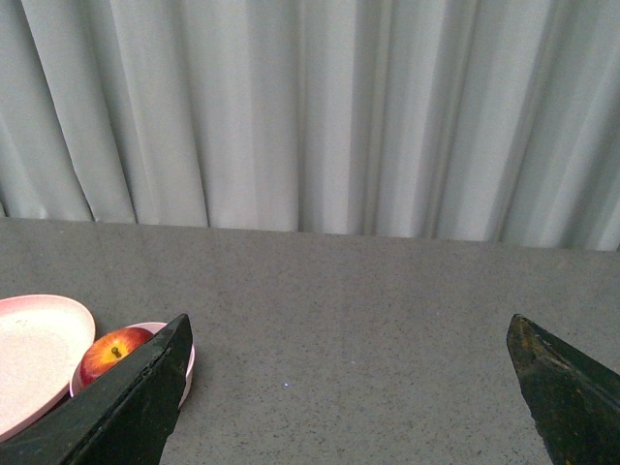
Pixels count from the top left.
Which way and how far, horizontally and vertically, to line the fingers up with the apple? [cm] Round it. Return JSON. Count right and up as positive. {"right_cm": -20, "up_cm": -21}
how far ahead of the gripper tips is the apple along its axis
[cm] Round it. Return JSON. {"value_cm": 19}
